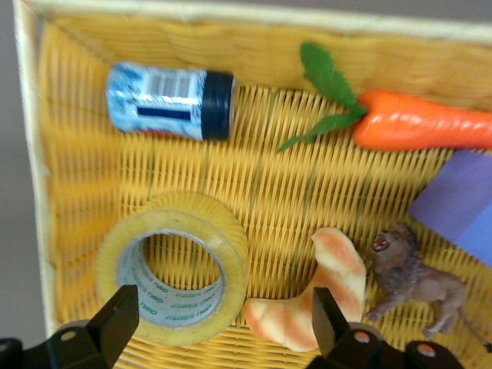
With x increasing rightward, is the step dx from the image centre to the toy croissant positive?
A: no B: yes

B

Which way in the image would the tape need to slide to cover the purple block at (461, 204), left or right?
A: left B: right

B

Stitching this image onto the right end of a panorama, would the toy croissant sit nearer the stitch line than the far edge?
A: no B: yes

A

Is the x-value of the tape larger than that of the plastic carrot in the image?
A: no B: yes

A

If you index the photo as a matrix with rows counted from the top, does the plastic carrot sit in an earlier row than the tape?
A: yes B: no

A

